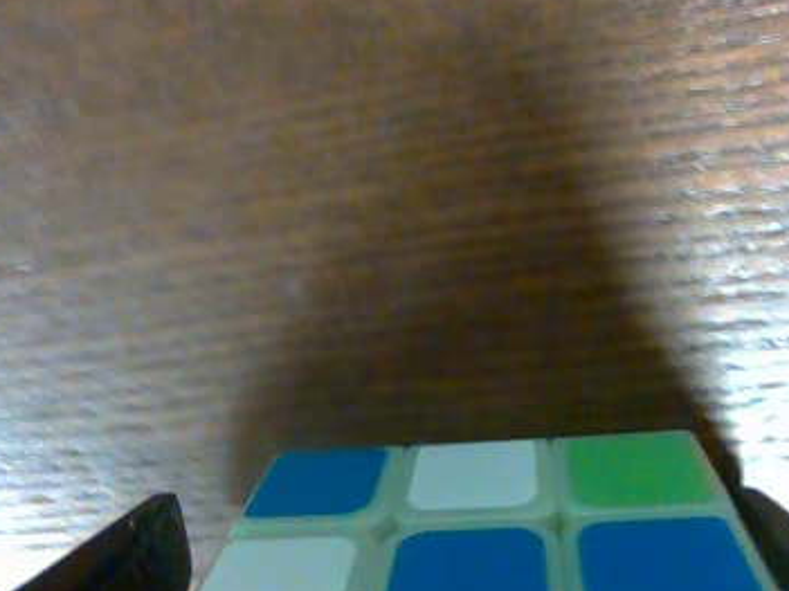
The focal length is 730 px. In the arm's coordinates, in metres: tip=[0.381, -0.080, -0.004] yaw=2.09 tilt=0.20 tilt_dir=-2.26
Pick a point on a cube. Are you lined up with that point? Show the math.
Cube: pixel (470, 587)
Spot straight below the gripper: (434, 505)
Offset right in the picture ≈ 0.005 m
Offset up in the picture ≈ 0.010 m (measured in the arm's xy plane; from this camera angle, the point appears below the landing spot)
Picture right, in the arm's axes = (cos(yaw), sin(yaw)) = (cos(2.09), sin(2.09)) = (-0.496, 0.868)
Picture up, in the arm's axes = (-sin(yaw), cos(yaw)) = (-0.868, -0.496)
Move = offset right * picture right + offset up * picture up = 0.005 * (-0.496, 0.868) + 0.010 * (-0.868, -0.496) = (-0.011, -0.001) m
Target = tip + move = (0.381, -0.080) + (-0.011, -0.001) = (0.370, -0.081) m
Length of the move = sqrt((-0.011)^2 + (-0.001)^2) = 0.011 m
Lined up (within 0.02 m)? 0.011 < 0.02, so yes
